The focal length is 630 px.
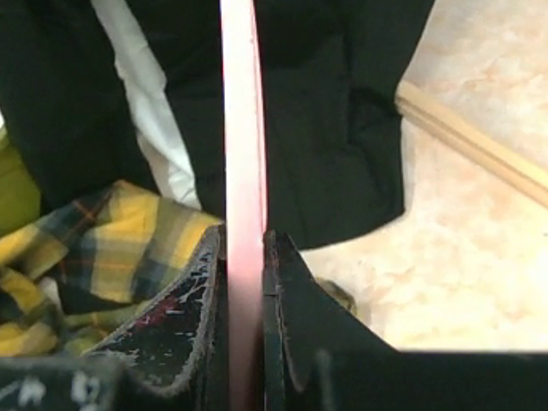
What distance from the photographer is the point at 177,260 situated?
554 millimetres

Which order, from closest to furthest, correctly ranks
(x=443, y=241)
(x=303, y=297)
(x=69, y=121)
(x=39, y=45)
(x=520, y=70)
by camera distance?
1. (x=303, y=297)
2. (x=39, y=45)
3. (x=69, y=121)
4. (x=443, y=241)
5. (x=520, y=70)

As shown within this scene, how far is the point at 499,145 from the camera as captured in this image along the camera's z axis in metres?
0.567

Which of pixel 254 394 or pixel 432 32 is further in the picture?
pixel 432 32

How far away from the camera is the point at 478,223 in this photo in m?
0.570

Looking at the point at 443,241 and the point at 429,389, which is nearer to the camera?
the point at 429,389

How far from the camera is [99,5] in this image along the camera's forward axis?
466mm

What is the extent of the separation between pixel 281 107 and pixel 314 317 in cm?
52.6

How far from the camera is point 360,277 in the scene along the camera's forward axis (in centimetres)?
56.3

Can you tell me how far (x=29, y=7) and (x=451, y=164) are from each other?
15.78 inches

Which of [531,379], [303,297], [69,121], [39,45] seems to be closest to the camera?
[531,379]

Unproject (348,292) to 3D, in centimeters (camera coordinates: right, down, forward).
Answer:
(6.5, 7.6, 55.9)

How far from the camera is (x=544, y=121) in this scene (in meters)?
0.611

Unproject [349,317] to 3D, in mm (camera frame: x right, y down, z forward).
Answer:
(11, 16, 94)

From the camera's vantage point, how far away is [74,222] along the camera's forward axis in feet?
1.877

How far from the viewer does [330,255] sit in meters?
0.578

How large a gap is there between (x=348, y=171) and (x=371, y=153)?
31 millimetres

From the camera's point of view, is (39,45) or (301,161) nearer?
(39,45)

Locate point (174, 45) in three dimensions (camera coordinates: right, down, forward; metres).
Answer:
(-0.087, -0.141, 0.539)

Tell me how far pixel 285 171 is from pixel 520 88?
261mm

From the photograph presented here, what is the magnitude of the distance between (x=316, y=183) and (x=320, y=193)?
0.010m

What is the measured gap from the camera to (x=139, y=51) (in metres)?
0.544

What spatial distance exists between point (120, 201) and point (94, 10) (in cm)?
18.8
